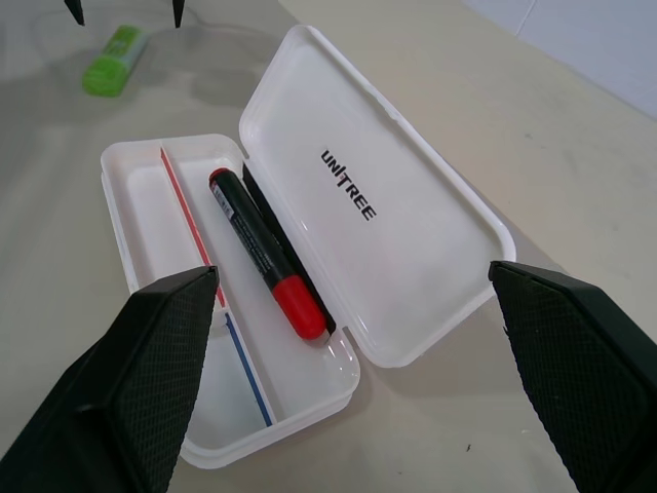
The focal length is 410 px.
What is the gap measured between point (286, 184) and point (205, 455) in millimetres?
150

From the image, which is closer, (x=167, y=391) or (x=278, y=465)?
(x=167, y=391)

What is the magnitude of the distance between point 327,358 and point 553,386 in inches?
5.30

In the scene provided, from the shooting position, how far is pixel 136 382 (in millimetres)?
61

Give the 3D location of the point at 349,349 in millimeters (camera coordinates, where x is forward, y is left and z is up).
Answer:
(194, -12, -50)

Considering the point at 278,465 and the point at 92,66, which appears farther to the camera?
the point at 92,66

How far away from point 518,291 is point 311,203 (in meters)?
0.151

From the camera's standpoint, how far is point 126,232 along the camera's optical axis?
8.69 inches

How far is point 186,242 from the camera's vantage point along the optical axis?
229mm

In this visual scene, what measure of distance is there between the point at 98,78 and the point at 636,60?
60.0 centimetres

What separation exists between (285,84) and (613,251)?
278 mm

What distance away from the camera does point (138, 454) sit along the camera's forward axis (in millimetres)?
61

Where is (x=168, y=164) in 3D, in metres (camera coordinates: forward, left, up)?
(0.251, 0.096, 0.050)

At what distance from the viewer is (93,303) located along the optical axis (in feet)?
0.645

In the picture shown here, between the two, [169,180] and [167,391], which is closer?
[167,391]

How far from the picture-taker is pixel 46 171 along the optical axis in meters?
0.242

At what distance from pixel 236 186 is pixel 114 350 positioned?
0.613 ft

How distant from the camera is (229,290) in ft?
0.706

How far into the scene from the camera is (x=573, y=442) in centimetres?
7.0

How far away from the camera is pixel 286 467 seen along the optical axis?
0.550 feet

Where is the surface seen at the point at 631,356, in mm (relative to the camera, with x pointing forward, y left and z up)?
(60, -46, -17)

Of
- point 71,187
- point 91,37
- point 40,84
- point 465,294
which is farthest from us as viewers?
point 91,37

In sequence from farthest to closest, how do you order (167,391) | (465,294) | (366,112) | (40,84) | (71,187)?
(40,84) > (71,187) > (366,112) > (465,294) > (167,391)
